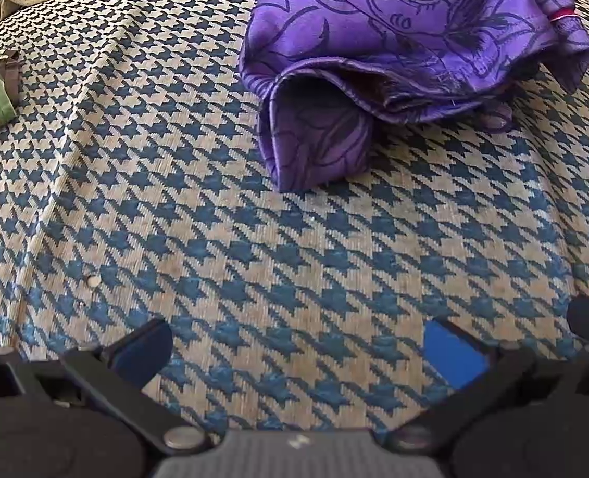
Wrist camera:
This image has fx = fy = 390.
**which of the surface at <533, 376> and the surface at <295, 292> does the camera see from farther away**
surface at <295, 292>

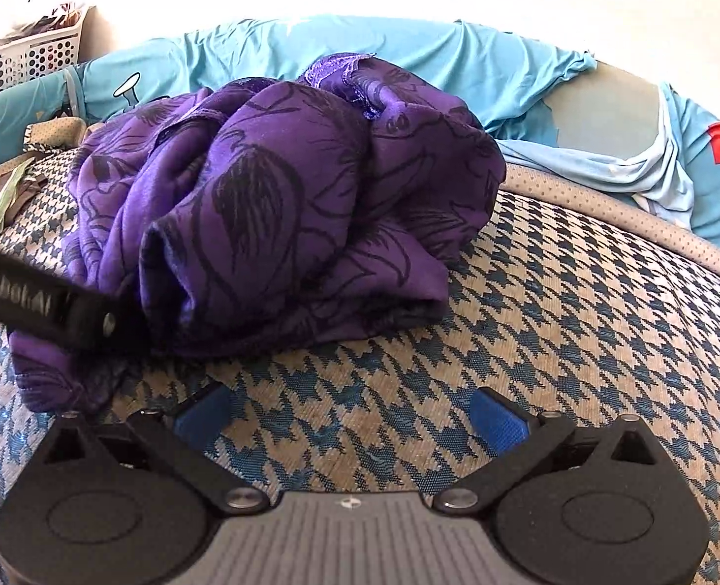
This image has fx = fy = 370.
**which of the surface at <311, 334> and the surface at <199, 196> does the camera see from farther away**
surface at <311, 334>

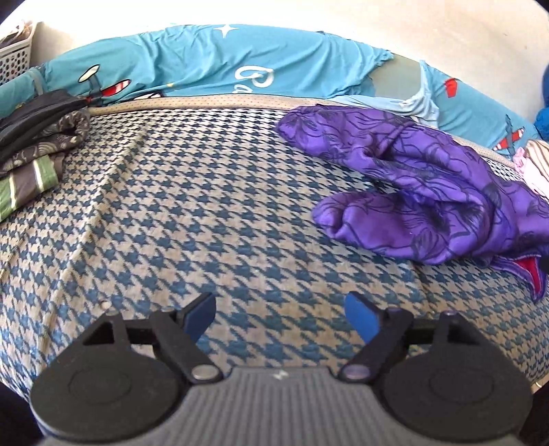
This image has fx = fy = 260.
**which of the surface at <320, 239> and the surface at <377, 281> does the camera see from farther away**
surface at <320, 239>

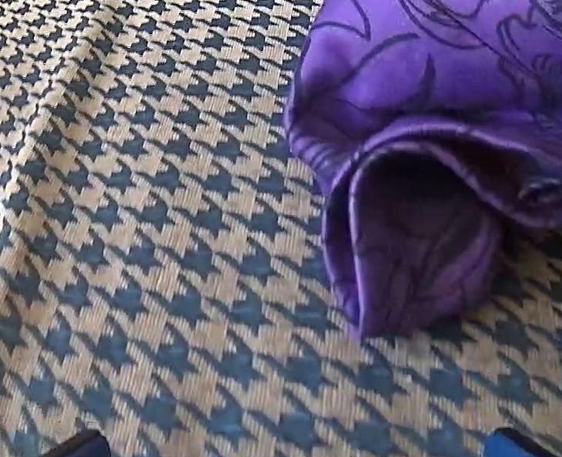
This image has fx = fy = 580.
**which of the surface at <190, 126> and the surface at <195, 359> does the camera see from farther away**
surface at <190, 126>

